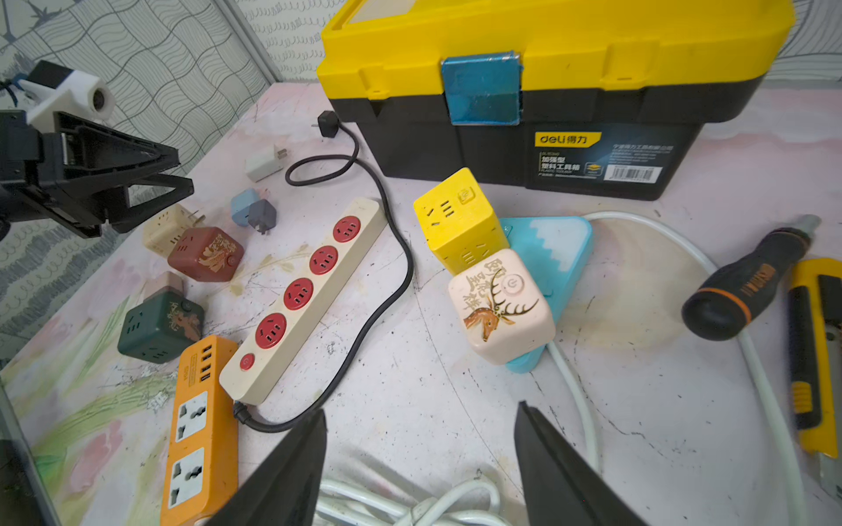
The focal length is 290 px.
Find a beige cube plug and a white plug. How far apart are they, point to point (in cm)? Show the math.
Beige cube plug: pixel (498, 300), depth: about 19.7 cm
White plug: pixel (264, 163), depth: about 50.6 cm
Offset across the image: about 36.3 cm
Depth offset = 50.6 - 19.7 = 30.9 cm
Total distance = sqrt(offset across the image^2 + depth offset^2) = sqrt(36.3^2 + 30.9^2) = 47.7 cm
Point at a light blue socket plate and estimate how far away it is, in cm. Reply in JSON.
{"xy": [551, 242], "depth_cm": 25.9}
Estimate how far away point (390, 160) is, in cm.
39.3
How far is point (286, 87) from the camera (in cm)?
69.4
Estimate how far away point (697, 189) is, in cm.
29.2
